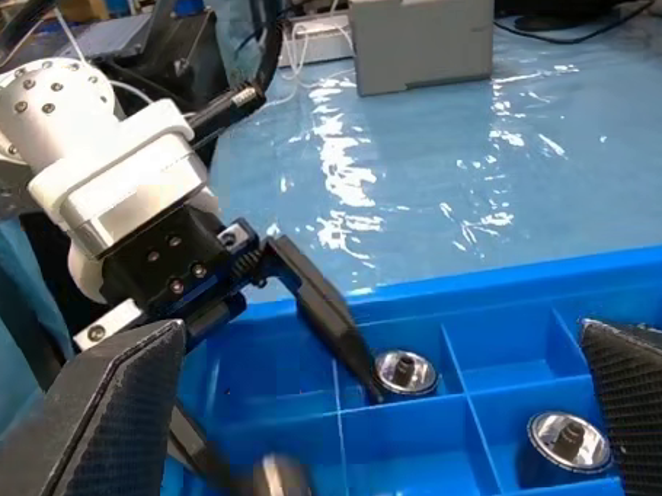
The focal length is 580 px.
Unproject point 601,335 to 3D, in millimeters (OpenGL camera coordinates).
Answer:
(46, -15, -98)

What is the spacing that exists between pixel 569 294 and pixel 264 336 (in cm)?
14.1

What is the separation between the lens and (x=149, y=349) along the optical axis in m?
0.084

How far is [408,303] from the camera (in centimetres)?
26.1

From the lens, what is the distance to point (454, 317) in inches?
10.38

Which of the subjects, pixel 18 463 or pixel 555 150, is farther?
pixel 555 150

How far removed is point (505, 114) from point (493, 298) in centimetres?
41.3

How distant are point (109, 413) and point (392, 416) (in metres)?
0.170

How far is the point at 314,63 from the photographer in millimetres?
936

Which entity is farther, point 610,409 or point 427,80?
point 427,80

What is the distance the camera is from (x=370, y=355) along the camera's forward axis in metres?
0.242

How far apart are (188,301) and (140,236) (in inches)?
1.20

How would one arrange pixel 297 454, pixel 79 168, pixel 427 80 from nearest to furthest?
pixel 79 168, pixel 297 454, pixel 427 80

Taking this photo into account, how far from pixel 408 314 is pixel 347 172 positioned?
0.999 feet

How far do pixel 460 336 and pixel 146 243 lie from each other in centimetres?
14.8

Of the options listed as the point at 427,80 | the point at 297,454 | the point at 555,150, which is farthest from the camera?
the point at 427,80

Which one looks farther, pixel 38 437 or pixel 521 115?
pixel 521 115

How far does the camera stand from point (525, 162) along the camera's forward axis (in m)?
0.514

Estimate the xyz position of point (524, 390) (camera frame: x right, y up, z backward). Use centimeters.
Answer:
(7.7, -5.7, -22.5)

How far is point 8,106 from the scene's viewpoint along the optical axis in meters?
0.213

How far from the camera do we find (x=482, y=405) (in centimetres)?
22.6

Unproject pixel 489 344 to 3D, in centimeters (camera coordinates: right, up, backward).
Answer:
(7.4, -4.6, -26.9)

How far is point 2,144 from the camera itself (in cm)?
22.2
